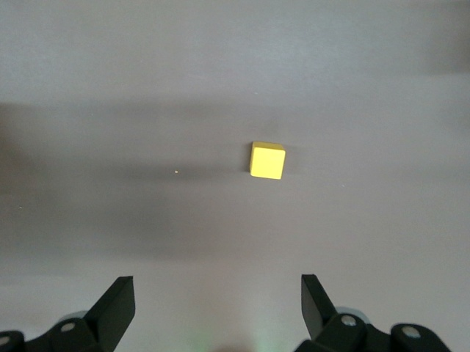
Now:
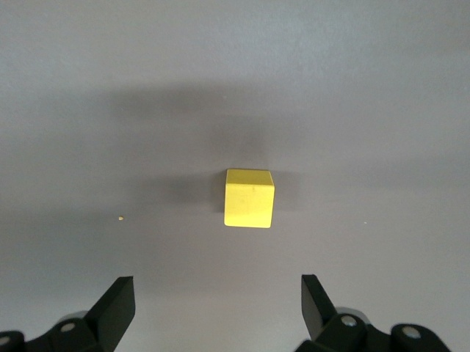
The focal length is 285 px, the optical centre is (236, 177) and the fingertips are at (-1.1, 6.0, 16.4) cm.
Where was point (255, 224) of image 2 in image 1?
[270, 176]
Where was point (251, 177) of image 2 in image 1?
[269, 145]
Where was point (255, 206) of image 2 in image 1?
[271, 163]
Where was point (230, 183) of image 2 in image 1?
[256, 147]
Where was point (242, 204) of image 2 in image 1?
[263, 161]
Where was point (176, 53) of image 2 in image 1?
[227, 63]
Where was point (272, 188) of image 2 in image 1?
[284, 152]
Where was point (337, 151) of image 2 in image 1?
[328, 134]
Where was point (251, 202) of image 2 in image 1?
[269, 160]
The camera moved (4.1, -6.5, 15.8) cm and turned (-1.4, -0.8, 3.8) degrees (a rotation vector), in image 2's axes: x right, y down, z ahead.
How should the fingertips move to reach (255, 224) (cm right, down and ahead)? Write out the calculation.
Same point in image 1: (270, 176)
Lens distortion: small
Without the rotation = (270, 176) rotated by (1.4, 0.8, -3.8) degrees = (274, 167)
Disparity in y = 167 - 224 = -57 px
Pixels from centre = 167 - 177 = -10 px
Depth = (focal length * move down - pixels from centre * move ahead) / disparity = (285 * (-6.5) - (-10) * 15.8) / (-57) = (-1852.5 - (-158)) / (-57) = -1694.5 / (-57) = 29.7 cm
Right of the camera = (x - centre x) * depth / focal length = (255 - 236) * 29.7 / 285 = 2.0 cm
Down from the camera = (y - centre y) * depth / focal length = (224 - 177) * 29.7 / 285 = 4.9 cm
From the fingertips = (right, down, depth) - fingertips = (2.0, 4.9, 29.7) - (-1.1, 6.0, 16.4) = (3.1, -1.1, 13.3) cm
Between the fingers? no
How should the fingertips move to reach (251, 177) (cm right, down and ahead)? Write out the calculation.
Same point in image 1: (269, 145)
Lens distortion: small
Without the rotation = (269, 145) rotated by (1.4, 0.8, -3.8) degrees = (271, 136)
Disparity in y = 136 - 177 = -41 px
Pixels from centre = 136 - 177 = -41 px
Depth = (focal length * move down - pixels from centre * move ahead) / disparity = (285 * (-6.5) - (-41) * 15.8) / (-41) = (-1852.5 - (-647.8)) / (-41) = -1204.7 / (-41) = 29.4 cm
Right of the camera = (x - centre x) * depth / focal length = (251 - 236) * 29.4 / 285 = 1.5 cm
Down from the camera = (y - centre y) * depth / focal length = (177 - 177) * 29.4 / 285 = 0.0 cm
From the fingertips = (right, down, depth) - fingertips = (1.5, 0.0, 29.4) - (-1.1, 6.0, 16.4) = (2.6, -6.0, 13.0) cm
Between the fingers? no
